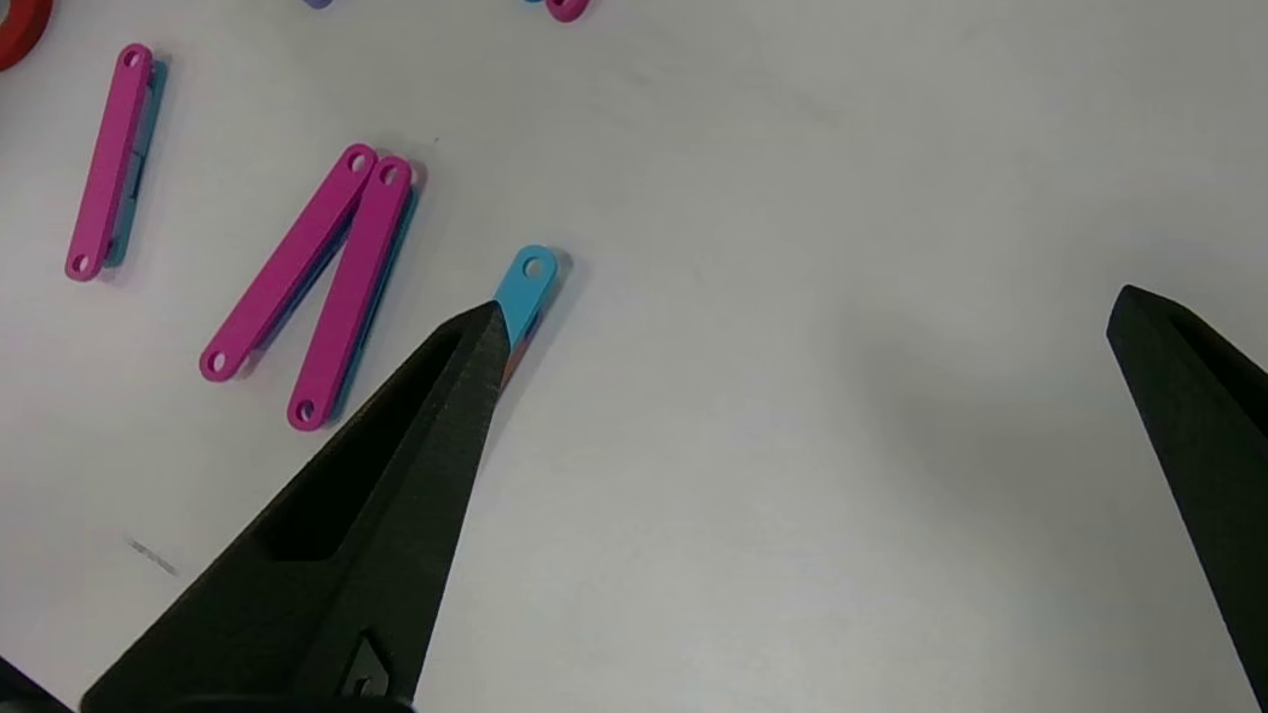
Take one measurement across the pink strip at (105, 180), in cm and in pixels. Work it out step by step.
Physical size ≈ 12.8 cm
Edge pixels: (81, 280), (140, 44)
Size in the image = √((140 - 81)² + (280 - 44)²) = 243 px
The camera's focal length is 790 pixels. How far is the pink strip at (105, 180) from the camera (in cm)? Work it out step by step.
Distance = focal length · physical size / size in the image = 790 · 12.8 / 243 = 41.6 cm
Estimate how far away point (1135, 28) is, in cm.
30.9
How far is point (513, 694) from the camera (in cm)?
30.6
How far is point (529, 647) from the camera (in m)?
0.309
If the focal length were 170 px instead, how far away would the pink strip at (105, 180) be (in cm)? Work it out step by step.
Distance = focal length · physical size / size in the image = 170 · 12.8 / 243 = 9.0 cm
